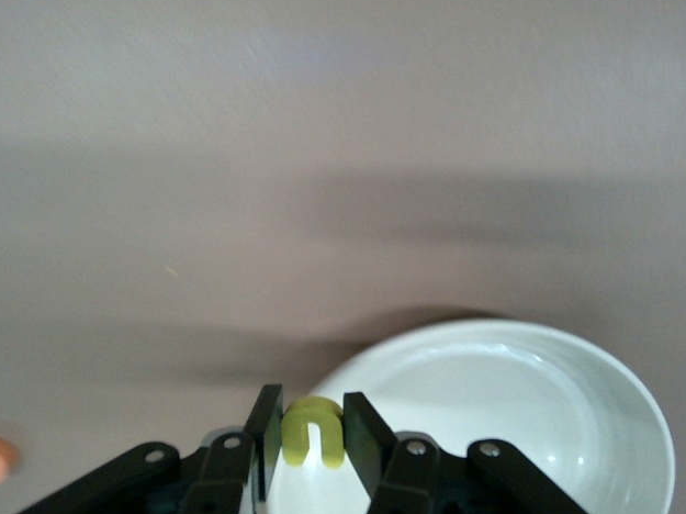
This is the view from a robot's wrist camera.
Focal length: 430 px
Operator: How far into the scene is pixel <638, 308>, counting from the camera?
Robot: 8.1 inches
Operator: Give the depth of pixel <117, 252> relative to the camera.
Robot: 7.8 inches
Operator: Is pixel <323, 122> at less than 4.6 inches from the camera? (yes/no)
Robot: No
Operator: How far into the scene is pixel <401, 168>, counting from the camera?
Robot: 7.4 inches
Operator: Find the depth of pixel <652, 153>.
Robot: 7.3 inches
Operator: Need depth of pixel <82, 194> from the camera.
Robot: 7.5 inches
